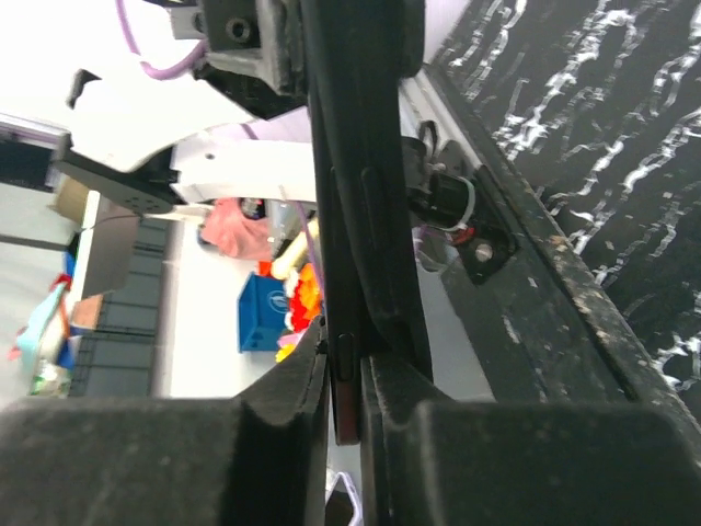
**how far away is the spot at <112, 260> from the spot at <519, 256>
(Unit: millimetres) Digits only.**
823

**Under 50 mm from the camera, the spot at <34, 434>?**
Yes

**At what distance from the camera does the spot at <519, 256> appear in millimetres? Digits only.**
436

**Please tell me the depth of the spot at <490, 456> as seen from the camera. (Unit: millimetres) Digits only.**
32

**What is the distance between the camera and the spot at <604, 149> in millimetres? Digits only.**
368

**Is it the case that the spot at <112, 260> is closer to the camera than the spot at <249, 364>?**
Yes

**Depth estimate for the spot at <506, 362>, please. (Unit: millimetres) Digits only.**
425

